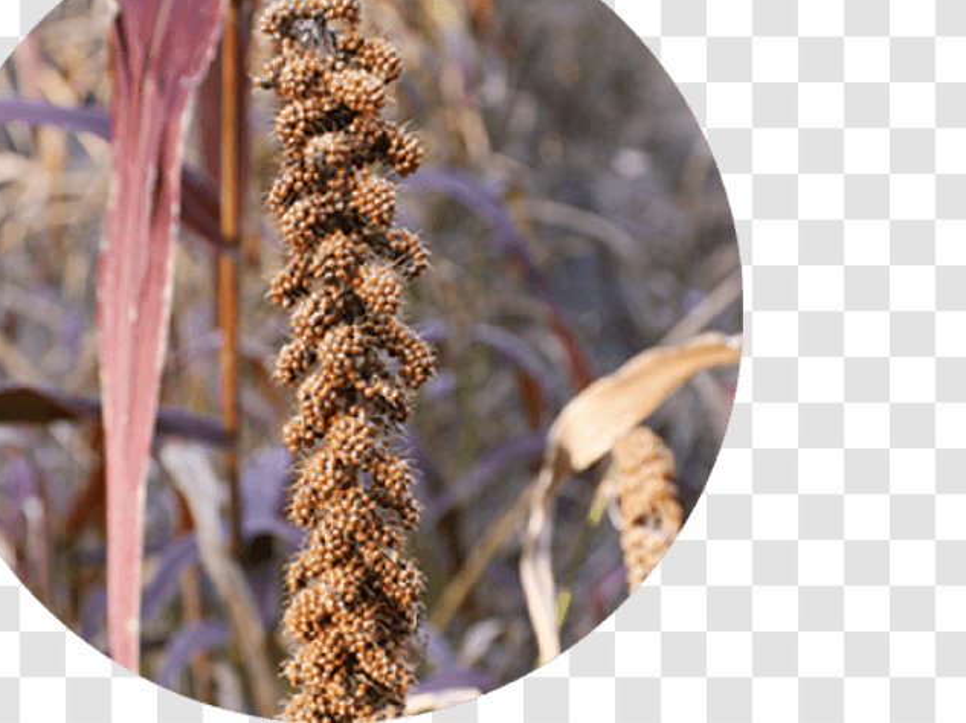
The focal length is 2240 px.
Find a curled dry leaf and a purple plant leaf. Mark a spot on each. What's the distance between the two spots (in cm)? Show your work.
Curled dry leaf: pixel (592, 443), depth: about 53.1 cm
Purple plant leaf: pixel (145, 226), depth: about 48.3 cm
Offset across the image: about 11.4 cm
Depth offset = 53.1 - 48.3 = 4.8 cm
Total distance = sqrt(offset across the image^2 + depth offset^2) = sqrt(11.4^2 + 4.8^2) = 12.4 cm
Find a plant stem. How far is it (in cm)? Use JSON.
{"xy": [228, 250], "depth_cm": 53.2}
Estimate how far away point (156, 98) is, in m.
0.486
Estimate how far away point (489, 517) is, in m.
0.566
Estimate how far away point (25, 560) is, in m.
0.547
